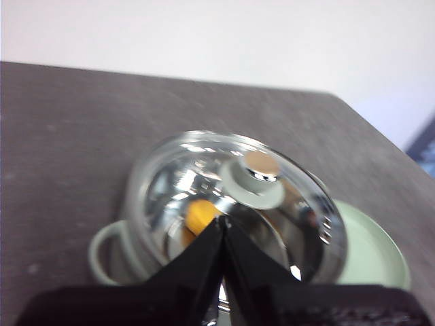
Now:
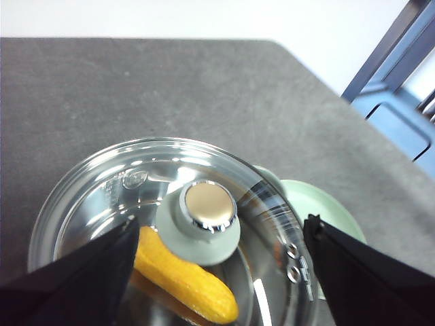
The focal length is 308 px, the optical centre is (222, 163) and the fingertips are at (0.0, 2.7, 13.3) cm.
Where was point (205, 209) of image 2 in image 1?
[258, 167]
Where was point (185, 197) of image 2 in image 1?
[244, 158]
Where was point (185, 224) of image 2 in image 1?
[242, 174]
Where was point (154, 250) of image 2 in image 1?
[206, 211]
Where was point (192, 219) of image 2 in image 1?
[248, 169]
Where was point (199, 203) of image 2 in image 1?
[254, 162]
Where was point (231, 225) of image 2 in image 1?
[275, 182]
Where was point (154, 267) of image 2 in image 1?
[202, 222]
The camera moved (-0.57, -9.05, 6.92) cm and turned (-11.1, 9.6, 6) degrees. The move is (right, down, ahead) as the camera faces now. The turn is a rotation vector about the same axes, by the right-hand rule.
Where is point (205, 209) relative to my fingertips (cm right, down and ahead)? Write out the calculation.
Match in image 1: (258, 167)
Lens distortion: small
With the camera's turn undone = (258, 167) rotated by (11.1, -9.6, -6) degrees = (203, 106)
Shift in y = 106 - 209 = -103 px
Pixels from centre = 106 - 163 = -57 px
Depth = (focal length × move down - pixels from centre × move ahead) / shift = (308 × (-9.05) - (-57) × 6.92) / (-103) = (-2787.4 - (-394.44)) / (-103) = -2392.96 / (-103) = 23.2 cm
Right of the camera = (x - centre x) × depth / focal length = (205 - 222) × 23.2 / 308 = -1.3 cm
Down from the camera = (y - centre y) × depth / focal length = (209 - 163) × 23.2 / 308 = 3.5 cm
Offset = (right, down, depth) - fingertips = (-1.3, 3.5, 23.2) - (0.0, 2.7, 13.3) = (-1.3, 0.8, 9.9) cm
If I closed now, would that point be between the fingertips? no
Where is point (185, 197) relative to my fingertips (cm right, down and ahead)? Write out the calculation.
Match in image 1: (244, 158)
Lens distortion: small
With the camera's turn undone = (244, 158) rotated by (11.1, -9.6, -6) degrees = (188, 98)
Shift in y = 98 - 197 = -99 px
Pixels from centre = 98 - 163 = -65 px
Depth = (focal length × move down - pixels from centre × move ahead) / shift = (308 × (-9.05) - (-65) × 6.92) / (-99) = (-2787.4 - (-449.8)) / (-99) = -2337.6 / (-99) = 23.6 cm
Right of the camera = (x - centre x) × depth / focal length = (185 - 222) × 23.6 / 308 = -2.8 cm
Down from the camera = (y - centre y) × depth / focal length = (197 - 163) × 23.6 / 308 = 2.6 cm
Offset = (right, down, depth) - fingertips = (-2.8, 2.6, 23.6) - (0.0, 2.7, 13.3) = (-2.8, -0.1, 10.3) cm
If I closed now, would that point be between the fingertips? no
